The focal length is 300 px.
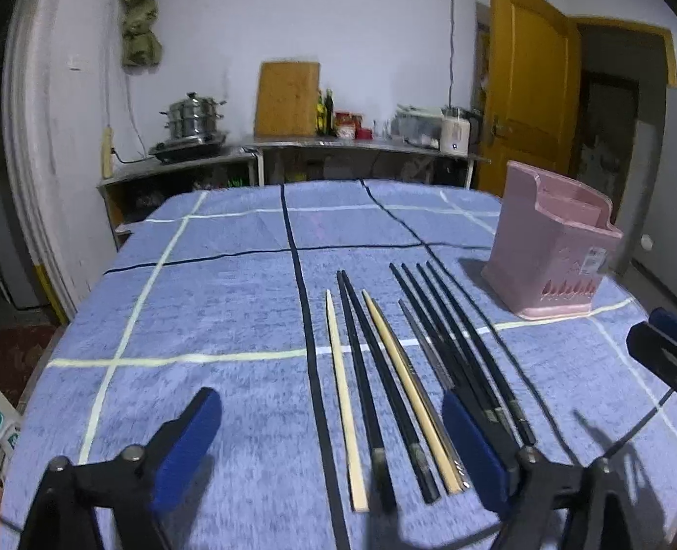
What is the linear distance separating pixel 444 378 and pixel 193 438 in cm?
17.5

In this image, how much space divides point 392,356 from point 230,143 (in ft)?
4.75

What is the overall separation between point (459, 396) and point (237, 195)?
0.54m

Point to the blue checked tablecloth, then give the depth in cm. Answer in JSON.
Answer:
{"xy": [216, 303], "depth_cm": 25.6}

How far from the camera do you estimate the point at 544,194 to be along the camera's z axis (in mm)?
245

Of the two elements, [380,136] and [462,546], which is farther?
[380,136]

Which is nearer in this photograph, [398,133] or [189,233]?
[189,233]

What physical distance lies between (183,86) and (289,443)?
1756mm

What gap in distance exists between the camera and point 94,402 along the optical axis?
149mm

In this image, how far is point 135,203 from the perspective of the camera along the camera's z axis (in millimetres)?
1178

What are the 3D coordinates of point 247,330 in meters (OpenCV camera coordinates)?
(-0.074, 0.044, 0.234)

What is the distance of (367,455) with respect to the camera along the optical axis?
0.15m

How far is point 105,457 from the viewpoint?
11.8 centimetres

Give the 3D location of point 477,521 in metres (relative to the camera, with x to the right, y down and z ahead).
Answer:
(0.078, 0.130, 0.109)

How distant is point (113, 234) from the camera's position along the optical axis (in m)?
1.11

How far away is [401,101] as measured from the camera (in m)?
1.52

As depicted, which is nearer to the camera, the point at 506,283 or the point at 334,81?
the point at 506,283

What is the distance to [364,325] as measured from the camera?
0.799 ft
